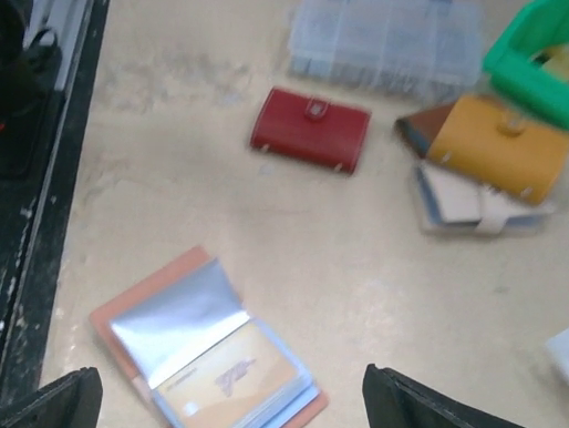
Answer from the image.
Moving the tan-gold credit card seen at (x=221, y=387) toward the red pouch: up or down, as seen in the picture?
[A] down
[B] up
[B]
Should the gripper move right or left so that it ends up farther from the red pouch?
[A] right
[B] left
[B]
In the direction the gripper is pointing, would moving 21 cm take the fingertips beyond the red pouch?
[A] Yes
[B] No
[B]
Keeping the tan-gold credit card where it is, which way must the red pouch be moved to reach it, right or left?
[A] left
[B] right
[A]
